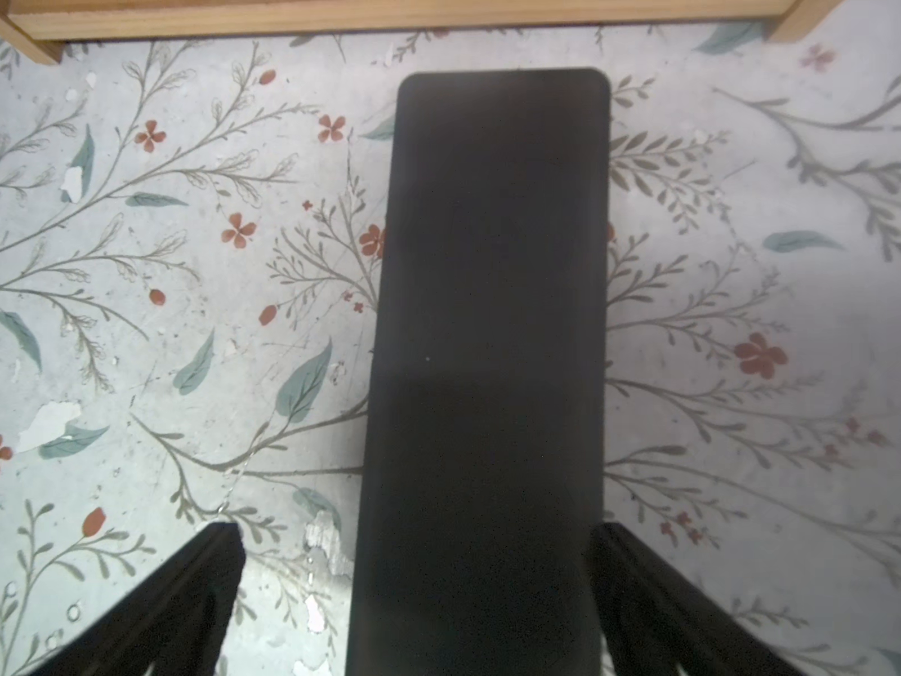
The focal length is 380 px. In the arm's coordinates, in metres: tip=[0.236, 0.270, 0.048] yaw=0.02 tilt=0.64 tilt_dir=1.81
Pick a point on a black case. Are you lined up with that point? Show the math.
Black case: pixel (480, 512)
Where the gripper would land if lowered vertically: (427, 520)
Offset right in the image: about 0.017 m
Offset up in the image: about 0.003 m
Image right, in the arm's axes = (cos(yaw), sin(yaw)) = (cos(0.02), sin(0.02)) = (1.000, 0.020)
Image up, in the arm's axes = (-sin(yaw), cos(yaw)) = (-0.020, 1.000)
Move = offset right * image right + offset up * image up = 0.017 * (1.000, 0.020) + 0.003 * (-0.020, 1.000) = (0.017, 0.003) m
New position = tip + move = (0.236, 0.270) + (0.017, 0.003) = (0.253, 0.273) m
Length of the move = sqrt(0.017^2 + 0.003^2) = 0.017 m
Lined up (within 0.02 m)? 0.017 < 0.02, so yes
